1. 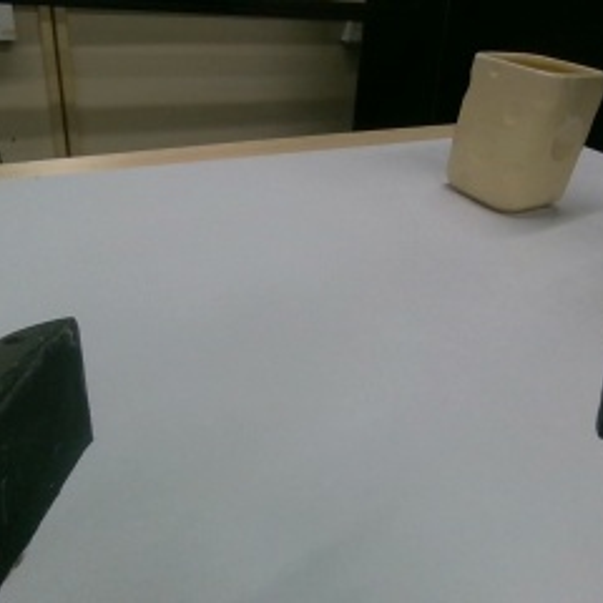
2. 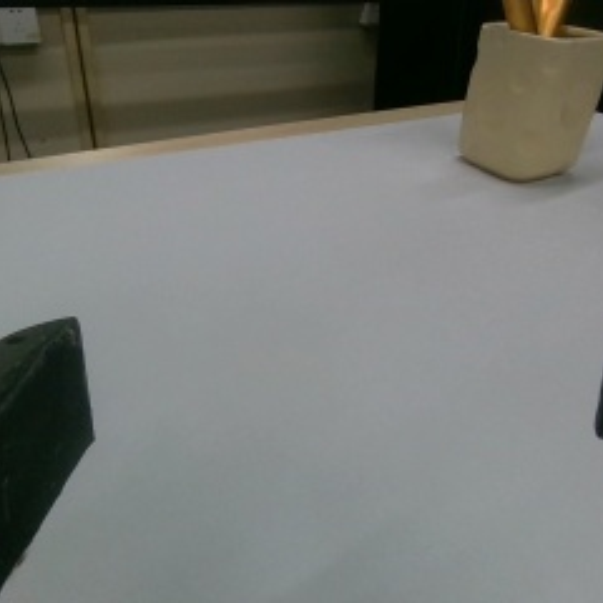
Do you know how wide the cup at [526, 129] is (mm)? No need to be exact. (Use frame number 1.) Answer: 99
